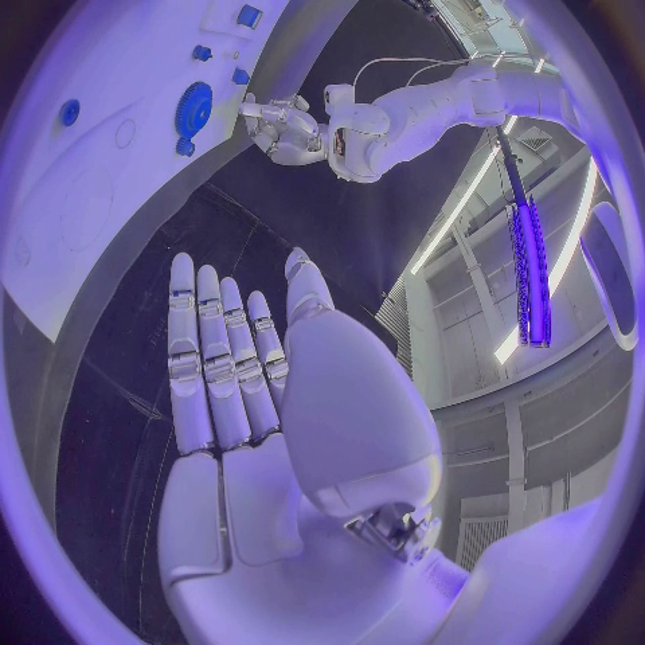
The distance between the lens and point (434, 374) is 176.5 centimeters.
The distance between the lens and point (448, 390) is 191.8 centimeters.
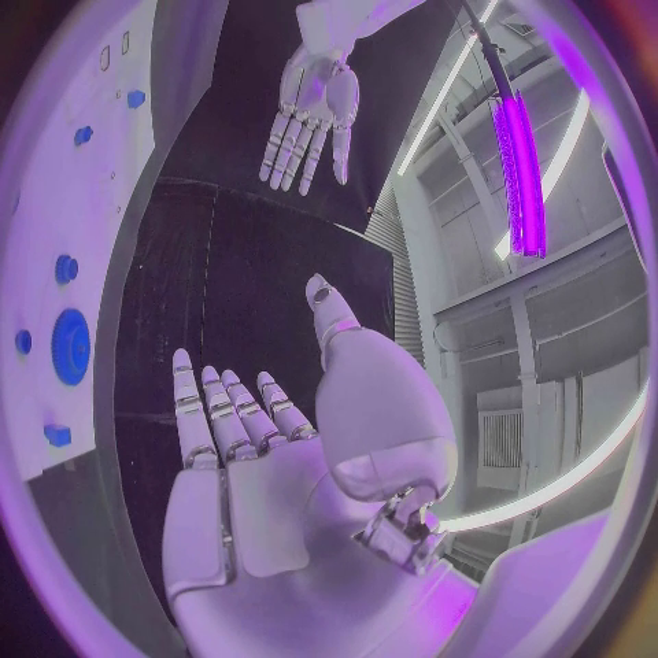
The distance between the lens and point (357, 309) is 94.1 centimeters.
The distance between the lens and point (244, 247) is 70.6 centimeters.
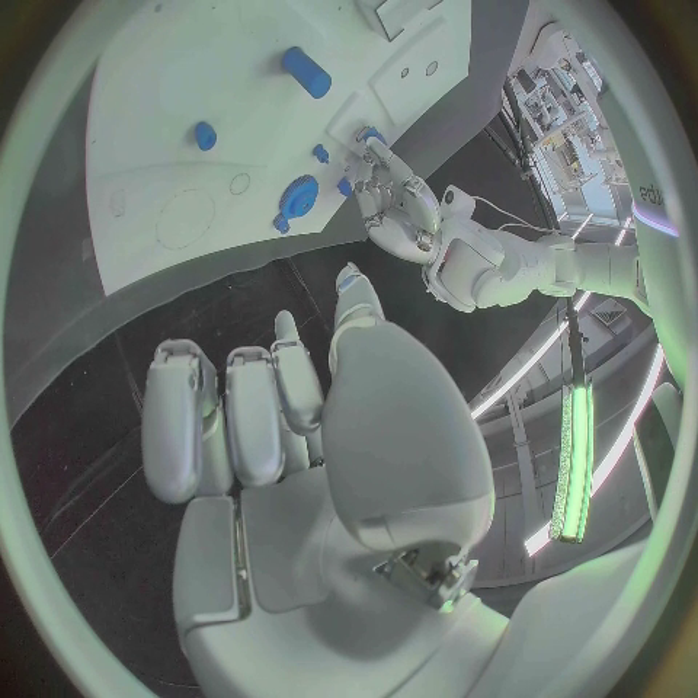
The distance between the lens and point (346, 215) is 43.9 centimeters.
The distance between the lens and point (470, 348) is 104.5 centimeters.
